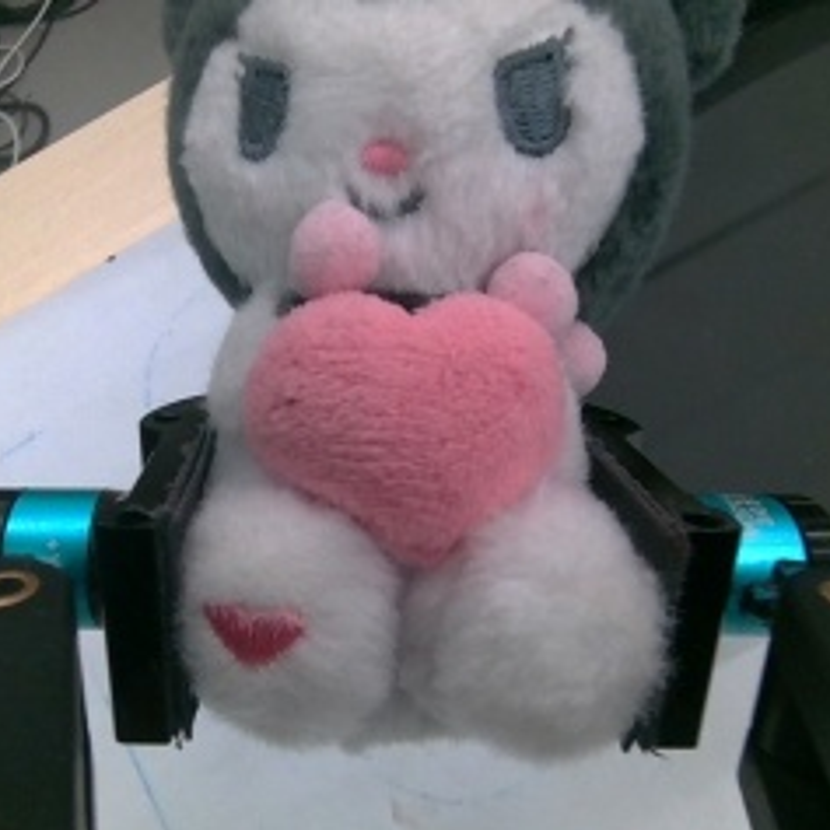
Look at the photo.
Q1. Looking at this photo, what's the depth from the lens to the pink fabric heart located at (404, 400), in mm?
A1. 56 mm

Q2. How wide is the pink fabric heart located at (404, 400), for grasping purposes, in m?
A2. 0.023 m

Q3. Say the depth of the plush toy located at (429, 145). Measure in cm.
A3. 6.4 cm

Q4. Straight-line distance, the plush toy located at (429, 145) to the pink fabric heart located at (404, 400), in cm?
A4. 2.3 cm

